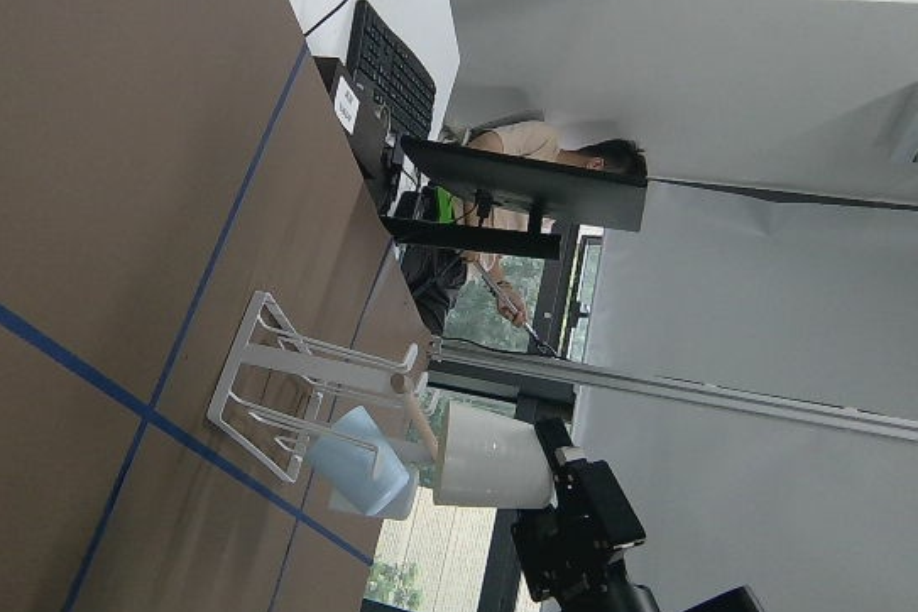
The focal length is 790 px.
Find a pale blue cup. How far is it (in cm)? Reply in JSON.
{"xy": [340, 462], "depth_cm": 71.9}
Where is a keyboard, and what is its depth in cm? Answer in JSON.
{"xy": [382, 61], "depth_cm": 126.7}
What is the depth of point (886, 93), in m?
2.271
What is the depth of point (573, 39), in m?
2.425
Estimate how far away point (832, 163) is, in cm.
261.2
